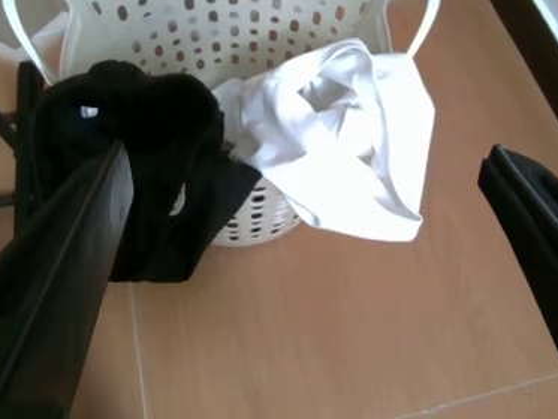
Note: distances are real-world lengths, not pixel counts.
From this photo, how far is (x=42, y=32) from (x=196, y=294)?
0.607 meters

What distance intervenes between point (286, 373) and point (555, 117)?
0.692 m

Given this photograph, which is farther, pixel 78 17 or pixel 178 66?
pixel 178 66

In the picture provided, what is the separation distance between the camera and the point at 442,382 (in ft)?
2.339

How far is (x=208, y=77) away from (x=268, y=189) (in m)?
0.415

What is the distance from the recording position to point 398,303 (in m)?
0.759

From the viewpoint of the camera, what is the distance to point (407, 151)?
1.535 ft

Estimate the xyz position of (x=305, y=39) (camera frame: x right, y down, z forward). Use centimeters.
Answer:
(4.3, -27.1, 76.1)

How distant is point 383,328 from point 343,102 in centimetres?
39.8

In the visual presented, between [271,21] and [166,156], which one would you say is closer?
[166,156]

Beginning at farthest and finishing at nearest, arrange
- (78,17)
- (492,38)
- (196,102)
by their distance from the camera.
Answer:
(492,38), (78,17), (196,102)

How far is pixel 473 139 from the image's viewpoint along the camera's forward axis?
0.891 metres

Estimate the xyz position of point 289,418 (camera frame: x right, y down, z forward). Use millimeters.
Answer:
(15, 289, 686)

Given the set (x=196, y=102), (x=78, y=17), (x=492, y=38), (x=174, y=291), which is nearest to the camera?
(x=196, y=102)

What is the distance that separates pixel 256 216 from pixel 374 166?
20.1 centimetres

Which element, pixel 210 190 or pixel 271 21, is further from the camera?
pixel 271 21

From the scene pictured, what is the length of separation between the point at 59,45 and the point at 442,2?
0.803 metres

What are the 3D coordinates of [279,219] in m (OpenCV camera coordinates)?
(0.000, 0.013, 0.660)

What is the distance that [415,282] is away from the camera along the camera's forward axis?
77.3cm

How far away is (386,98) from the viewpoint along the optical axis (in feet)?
1.503

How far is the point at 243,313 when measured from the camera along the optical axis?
2.439 ft

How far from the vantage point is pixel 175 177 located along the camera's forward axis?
0.436 metres

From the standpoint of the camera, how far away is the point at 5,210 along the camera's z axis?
79.9 centimetres
